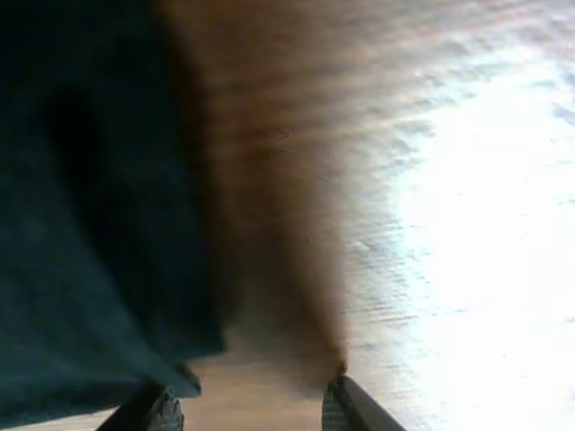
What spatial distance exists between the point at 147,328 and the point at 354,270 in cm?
3.8

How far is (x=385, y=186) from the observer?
0.223 ft

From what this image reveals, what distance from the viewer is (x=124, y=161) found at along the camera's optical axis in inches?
2.43

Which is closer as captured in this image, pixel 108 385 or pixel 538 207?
pixel 538 207

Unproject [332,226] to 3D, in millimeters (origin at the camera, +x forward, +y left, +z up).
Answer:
(72, -7, -2)

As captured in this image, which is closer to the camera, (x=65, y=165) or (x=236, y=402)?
(x=65, y=165)

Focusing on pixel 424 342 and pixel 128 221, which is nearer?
pixel 128 221

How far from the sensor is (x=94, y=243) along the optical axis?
70 millimetres

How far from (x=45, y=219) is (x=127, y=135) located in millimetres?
20

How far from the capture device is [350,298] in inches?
3.22

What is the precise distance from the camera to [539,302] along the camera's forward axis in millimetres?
85

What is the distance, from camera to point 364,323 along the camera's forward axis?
0.283 ft

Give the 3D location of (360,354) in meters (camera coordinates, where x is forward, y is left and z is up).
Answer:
(0.092, -0.014, -0.027)

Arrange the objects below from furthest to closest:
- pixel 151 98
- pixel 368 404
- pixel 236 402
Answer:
1. pixel 236 402
2. pixel 368 404
3. pixel 151 98

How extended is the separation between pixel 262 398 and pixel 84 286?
47mm

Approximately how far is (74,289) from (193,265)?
0.021 meters

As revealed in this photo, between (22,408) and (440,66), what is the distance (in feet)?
0.342

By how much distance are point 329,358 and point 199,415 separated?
35 millimetres

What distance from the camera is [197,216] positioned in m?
0.069

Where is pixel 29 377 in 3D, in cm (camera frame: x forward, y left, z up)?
(8.9, 5.2, -3.3)

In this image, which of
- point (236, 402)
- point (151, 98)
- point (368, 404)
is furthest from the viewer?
point (236, 402)

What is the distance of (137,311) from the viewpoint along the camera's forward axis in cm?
8.0

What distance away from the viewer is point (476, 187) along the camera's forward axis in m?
0.069
